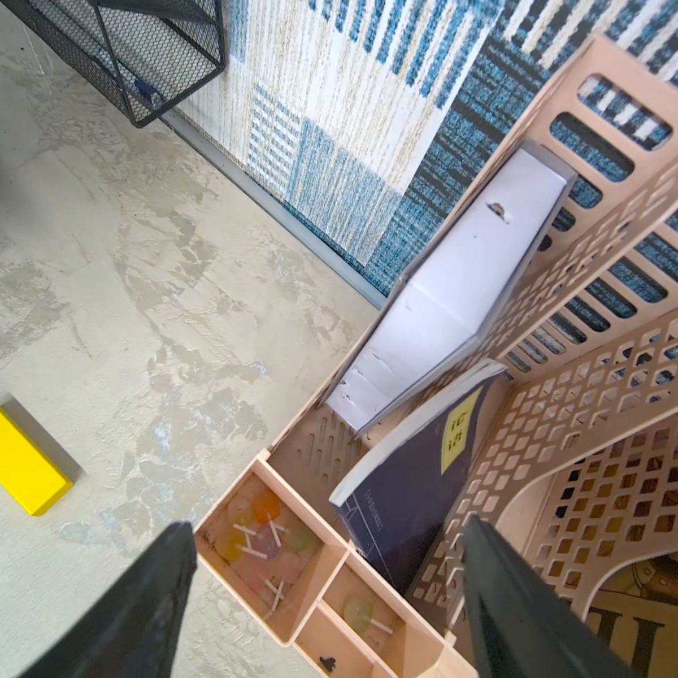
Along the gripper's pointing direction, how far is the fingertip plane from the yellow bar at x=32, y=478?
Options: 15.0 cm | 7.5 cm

15.0 cm

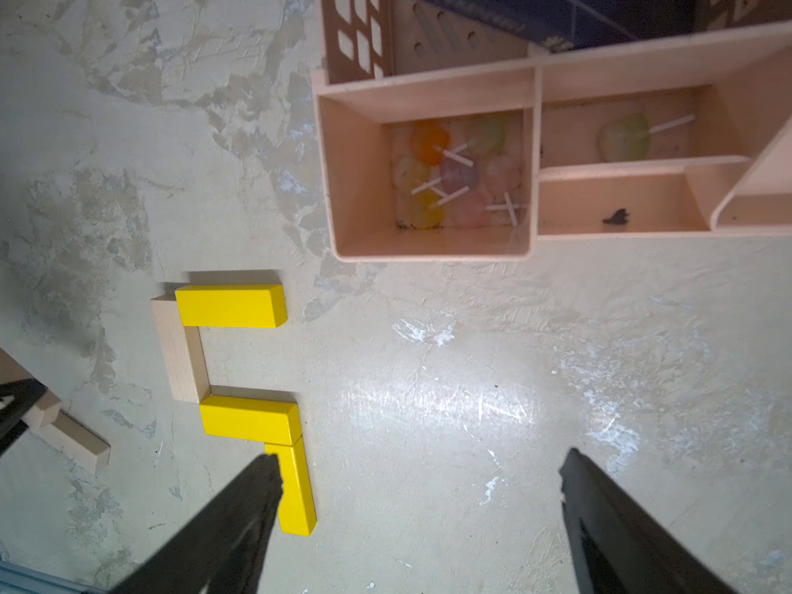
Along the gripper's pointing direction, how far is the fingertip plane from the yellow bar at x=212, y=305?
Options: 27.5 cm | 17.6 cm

17.6 cm

